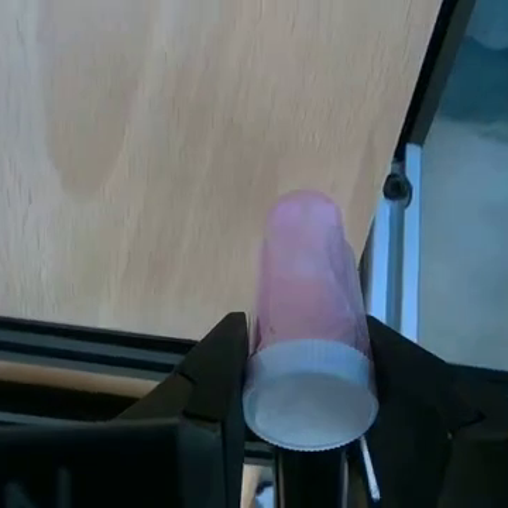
Of right or left, which half of the picture lacks the part of the plain light-wood board located at <59, 146>?
Answer: Right
Would the plain light-wood board located at <59, 146> mostly fit inside a crop of the image's left half?
Answer: Yes
